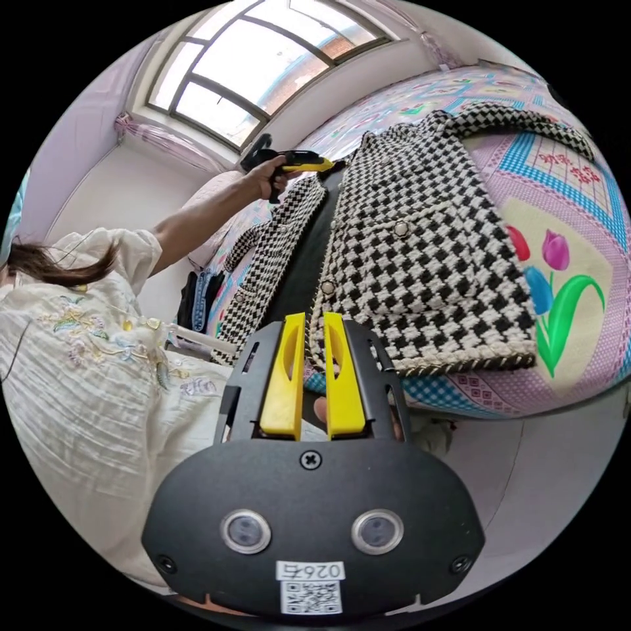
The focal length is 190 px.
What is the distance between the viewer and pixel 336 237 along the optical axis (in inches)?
12.00

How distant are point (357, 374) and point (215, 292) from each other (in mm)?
1020

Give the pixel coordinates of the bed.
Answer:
[572, 263]

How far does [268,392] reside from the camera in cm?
7.3

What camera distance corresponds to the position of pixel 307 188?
1.676 feet

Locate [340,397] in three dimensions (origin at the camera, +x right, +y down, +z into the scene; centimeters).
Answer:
(1.0, 3.1, 7.2)

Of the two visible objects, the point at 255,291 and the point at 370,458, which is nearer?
the point at 370,458

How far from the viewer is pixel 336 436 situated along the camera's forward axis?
0.061m

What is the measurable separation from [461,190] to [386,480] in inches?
11.68

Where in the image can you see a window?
[263, 59]

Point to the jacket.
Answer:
[420,263]

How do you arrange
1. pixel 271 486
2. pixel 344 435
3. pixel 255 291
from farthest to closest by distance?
pixel 255 291, pixel 344 435, pixel 271 486

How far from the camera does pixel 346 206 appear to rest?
0.318m

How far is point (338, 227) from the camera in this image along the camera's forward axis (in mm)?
307

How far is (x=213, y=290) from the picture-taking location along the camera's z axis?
2.983 feet

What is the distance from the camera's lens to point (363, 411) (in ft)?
0.218

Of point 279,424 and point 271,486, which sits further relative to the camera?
point 279,424

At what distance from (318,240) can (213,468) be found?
15.48 inches

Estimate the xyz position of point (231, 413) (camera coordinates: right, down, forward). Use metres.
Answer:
(-0.035, 0.038, 0.066)

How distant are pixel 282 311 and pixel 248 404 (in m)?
0.312
